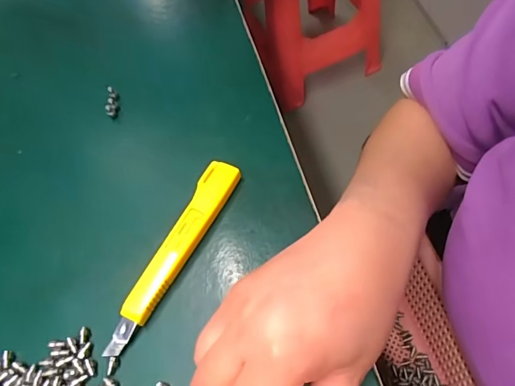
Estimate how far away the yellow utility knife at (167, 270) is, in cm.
25.9
